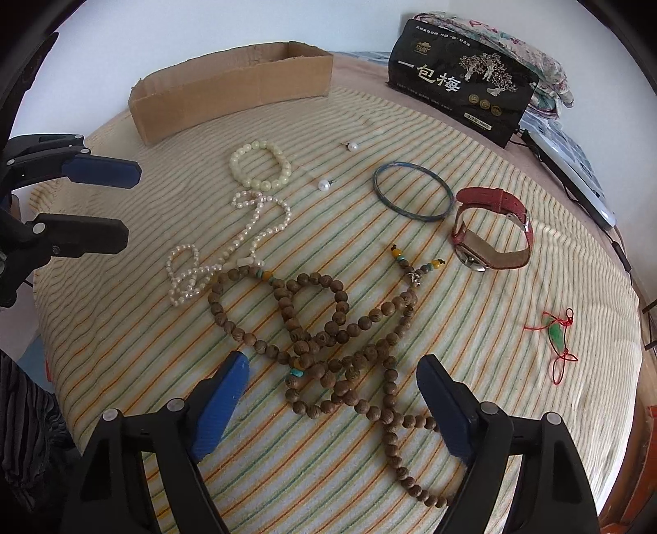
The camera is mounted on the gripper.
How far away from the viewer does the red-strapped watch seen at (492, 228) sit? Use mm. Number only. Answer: 176
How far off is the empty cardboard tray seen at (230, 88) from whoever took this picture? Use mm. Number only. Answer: 203
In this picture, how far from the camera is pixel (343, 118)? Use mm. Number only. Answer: 241
